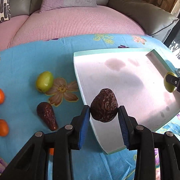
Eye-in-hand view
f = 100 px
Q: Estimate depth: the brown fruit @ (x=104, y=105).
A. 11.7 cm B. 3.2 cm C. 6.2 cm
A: A.
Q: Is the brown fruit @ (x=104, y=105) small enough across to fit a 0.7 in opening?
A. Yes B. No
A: B.
